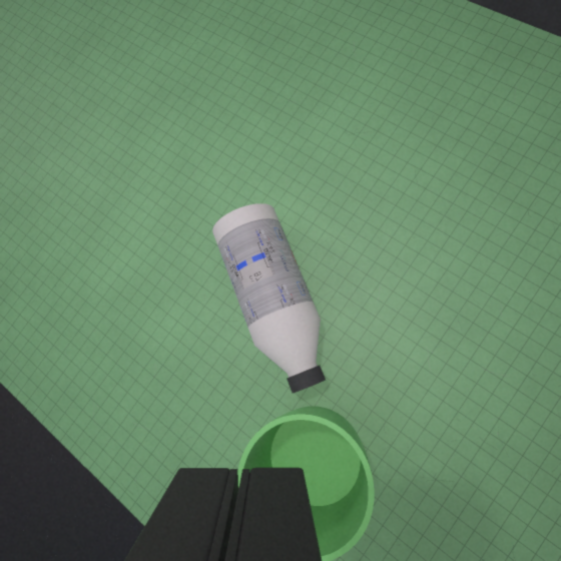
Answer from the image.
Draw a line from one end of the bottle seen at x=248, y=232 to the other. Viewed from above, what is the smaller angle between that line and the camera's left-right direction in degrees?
68

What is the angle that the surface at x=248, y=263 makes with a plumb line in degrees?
80

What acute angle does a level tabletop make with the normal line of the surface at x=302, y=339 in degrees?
50

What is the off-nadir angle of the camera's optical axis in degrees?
15

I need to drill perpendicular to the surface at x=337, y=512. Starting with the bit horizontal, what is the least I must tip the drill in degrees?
4

